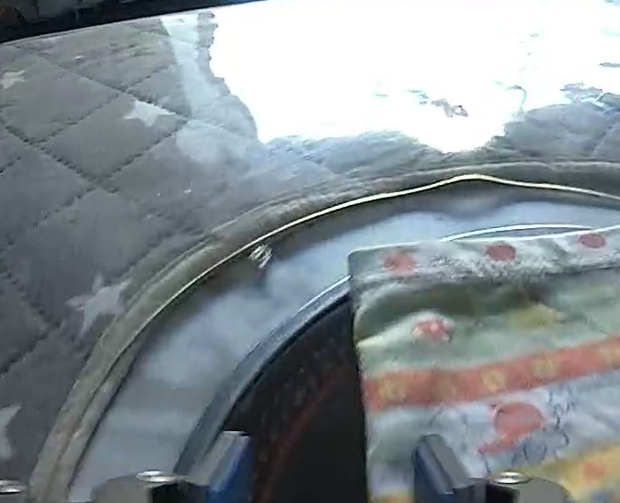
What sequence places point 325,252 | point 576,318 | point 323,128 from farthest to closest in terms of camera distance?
point 323,128 → point 325,252 → point 576,318

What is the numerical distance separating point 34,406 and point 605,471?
0.535 ft

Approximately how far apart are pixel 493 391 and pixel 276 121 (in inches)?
6.25

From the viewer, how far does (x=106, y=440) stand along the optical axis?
182 mm

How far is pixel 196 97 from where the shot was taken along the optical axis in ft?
1.031

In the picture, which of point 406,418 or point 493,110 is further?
point 493,110

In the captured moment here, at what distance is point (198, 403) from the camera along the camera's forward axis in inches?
7.47

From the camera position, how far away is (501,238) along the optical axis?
224 mm

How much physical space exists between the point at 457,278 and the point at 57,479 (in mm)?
135

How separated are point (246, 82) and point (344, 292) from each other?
146 millimetres

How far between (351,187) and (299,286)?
5.2cm

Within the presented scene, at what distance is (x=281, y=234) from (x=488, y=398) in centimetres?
9.5

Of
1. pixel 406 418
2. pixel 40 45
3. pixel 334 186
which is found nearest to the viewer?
pixel 406 418

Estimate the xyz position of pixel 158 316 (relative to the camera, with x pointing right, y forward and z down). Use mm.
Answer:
(-48, 214, 21)

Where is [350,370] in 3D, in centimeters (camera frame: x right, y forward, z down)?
(1.1, 19.4, 3.4)

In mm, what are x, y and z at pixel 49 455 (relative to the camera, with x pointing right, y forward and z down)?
(-74, 178, 57)

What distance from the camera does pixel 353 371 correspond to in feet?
0.634

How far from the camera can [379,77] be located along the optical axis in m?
0.313

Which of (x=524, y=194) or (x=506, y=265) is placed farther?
(x=524, y=194)

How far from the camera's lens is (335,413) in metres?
0.184

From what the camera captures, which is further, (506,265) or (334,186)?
(334,186)

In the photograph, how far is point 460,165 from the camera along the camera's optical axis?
259 millimetres

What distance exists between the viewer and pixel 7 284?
0.231m
